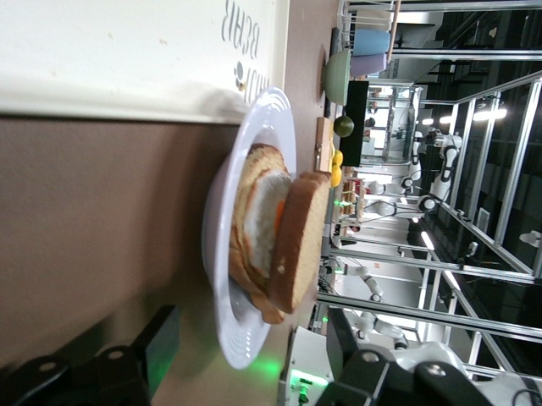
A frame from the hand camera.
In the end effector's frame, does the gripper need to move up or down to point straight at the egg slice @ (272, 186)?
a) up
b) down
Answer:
a
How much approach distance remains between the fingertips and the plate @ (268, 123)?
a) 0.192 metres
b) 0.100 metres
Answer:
b
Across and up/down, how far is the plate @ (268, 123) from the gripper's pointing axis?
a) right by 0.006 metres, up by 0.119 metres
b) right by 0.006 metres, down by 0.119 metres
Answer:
a
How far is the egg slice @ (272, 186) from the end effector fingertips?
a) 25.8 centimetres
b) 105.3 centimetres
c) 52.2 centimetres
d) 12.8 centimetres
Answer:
d
